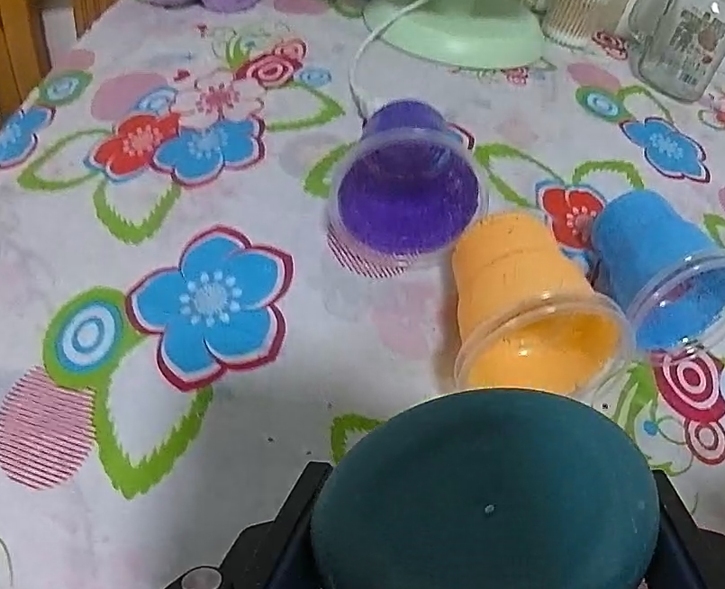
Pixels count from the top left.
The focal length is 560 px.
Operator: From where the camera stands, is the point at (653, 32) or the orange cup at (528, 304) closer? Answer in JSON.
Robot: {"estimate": "orange cup at (528, 304)"}
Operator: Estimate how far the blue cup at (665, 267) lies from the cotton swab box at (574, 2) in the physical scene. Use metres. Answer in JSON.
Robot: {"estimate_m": 0.375}
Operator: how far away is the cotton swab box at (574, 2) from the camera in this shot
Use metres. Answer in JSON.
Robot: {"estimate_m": 0.470}
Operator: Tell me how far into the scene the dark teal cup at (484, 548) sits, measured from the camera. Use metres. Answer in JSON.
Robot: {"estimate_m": 0.087}
